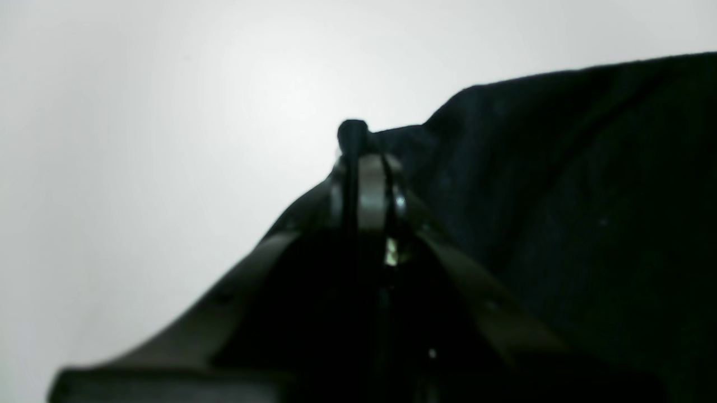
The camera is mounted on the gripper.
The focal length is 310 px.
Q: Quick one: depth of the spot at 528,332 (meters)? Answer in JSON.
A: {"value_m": 0.055}
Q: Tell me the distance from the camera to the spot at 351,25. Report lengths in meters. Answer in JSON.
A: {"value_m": 0.148}
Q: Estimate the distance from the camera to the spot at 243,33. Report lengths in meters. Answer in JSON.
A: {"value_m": 0.146}
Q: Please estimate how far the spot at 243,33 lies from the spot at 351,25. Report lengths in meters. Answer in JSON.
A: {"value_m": 0.052}
